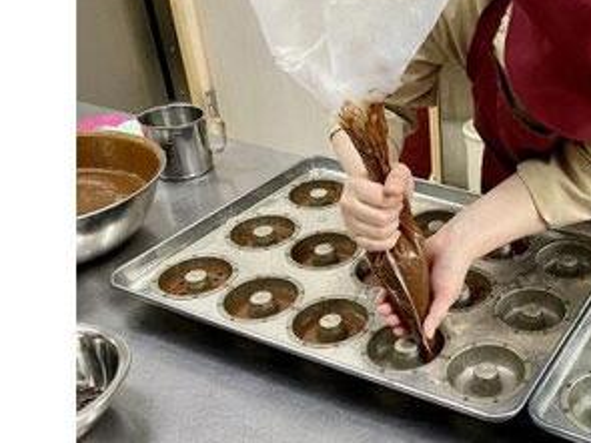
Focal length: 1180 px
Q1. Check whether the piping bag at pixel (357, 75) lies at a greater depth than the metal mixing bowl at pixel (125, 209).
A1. No.

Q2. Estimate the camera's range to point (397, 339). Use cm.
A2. Approximately 142.3cm.

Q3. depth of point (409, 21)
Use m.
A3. Close to 1.291m.

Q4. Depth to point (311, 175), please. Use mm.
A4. Approximately 1782mm.

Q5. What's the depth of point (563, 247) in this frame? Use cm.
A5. The depth is 159.6cm.

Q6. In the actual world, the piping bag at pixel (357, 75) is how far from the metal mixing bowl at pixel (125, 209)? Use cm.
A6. About 45.2cm.

